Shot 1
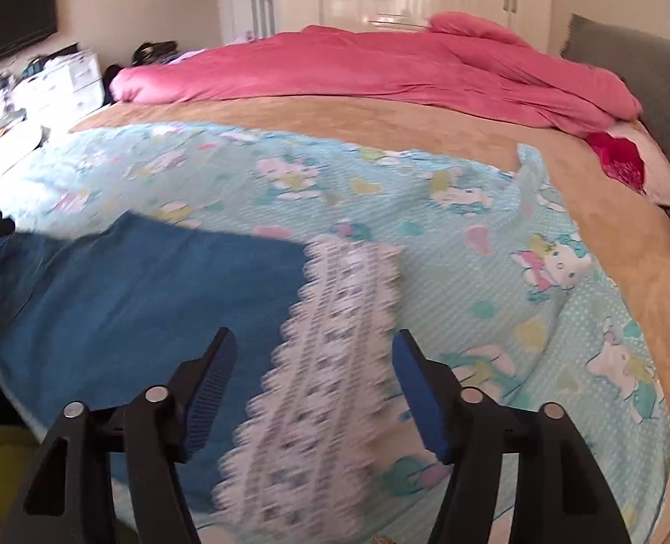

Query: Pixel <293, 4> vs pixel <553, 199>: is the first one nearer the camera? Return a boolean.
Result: false
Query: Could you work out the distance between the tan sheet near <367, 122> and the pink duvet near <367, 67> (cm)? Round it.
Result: approximately 26 cm
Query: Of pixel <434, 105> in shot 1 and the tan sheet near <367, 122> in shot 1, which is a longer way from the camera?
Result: pixel <434, 105> in shot 1
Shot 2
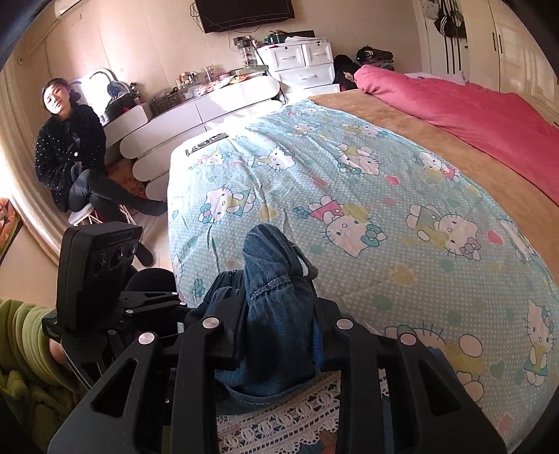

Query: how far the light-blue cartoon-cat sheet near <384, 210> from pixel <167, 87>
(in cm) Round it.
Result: approximately 178 cm
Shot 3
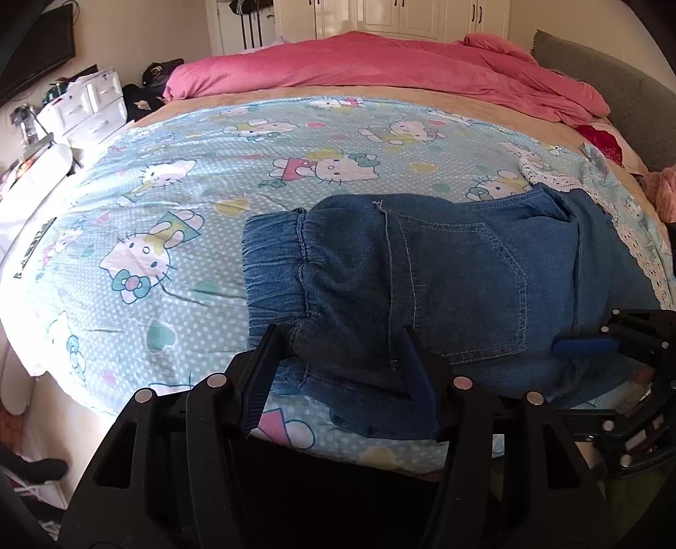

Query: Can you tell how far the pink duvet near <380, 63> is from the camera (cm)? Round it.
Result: approximately 57 cm
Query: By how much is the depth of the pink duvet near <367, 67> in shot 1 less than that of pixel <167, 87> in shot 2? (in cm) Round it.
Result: 62 cm
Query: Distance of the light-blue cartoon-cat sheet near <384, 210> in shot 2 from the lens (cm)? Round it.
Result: approximately 29 cm
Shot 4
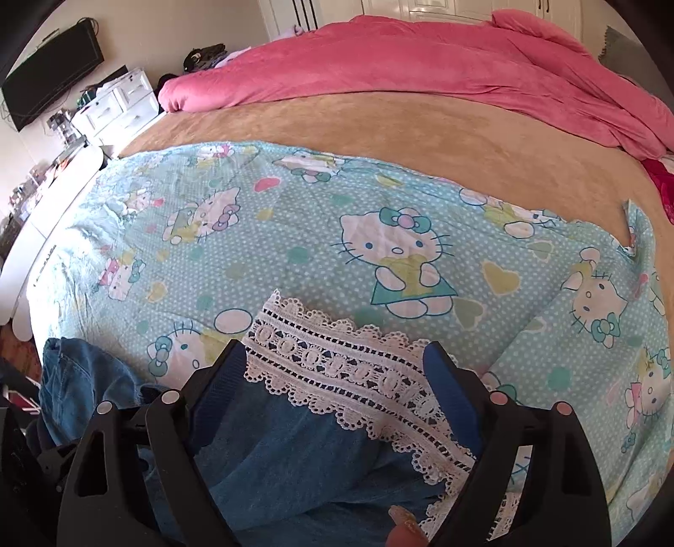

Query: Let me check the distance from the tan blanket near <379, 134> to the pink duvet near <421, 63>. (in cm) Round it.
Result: approximately 27 cm
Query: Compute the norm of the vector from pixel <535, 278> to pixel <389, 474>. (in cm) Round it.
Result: approximately 19 cm
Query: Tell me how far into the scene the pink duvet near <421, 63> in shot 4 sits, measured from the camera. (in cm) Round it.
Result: approximately 38 cm
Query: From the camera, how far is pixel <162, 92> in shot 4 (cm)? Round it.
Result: approximately 61 cm
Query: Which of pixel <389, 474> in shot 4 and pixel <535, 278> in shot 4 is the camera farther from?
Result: pixel <535, 278> in shot 4
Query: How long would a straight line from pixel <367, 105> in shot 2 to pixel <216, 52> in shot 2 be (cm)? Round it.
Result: approximately 138 cm
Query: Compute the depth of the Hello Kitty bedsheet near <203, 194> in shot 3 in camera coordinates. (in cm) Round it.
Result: approximately 25 cm
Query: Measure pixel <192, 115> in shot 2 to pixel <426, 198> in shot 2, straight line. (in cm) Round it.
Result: approximately 142 cm
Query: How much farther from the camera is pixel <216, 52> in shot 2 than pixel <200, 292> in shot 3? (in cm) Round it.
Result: 105 cm
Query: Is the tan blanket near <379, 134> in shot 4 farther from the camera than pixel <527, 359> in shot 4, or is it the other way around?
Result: the tan blanket near <379, 134> in shot 4
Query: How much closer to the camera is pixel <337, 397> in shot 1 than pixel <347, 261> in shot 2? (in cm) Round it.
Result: 9 cm
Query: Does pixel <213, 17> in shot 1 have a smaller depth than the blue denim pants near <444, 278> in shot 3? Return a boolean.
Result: false
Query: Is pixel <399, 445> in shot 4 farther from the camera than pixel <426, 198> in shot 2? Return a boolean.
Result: false
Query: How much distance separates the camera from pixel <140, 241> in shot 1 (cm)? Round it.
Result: approximately 25 cm
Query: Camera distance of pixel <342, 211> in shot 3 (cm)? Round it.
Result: approximately 15 cm
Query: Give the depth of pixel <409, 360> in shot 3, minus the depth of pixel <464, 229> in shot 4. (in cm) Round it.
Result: -12 cm
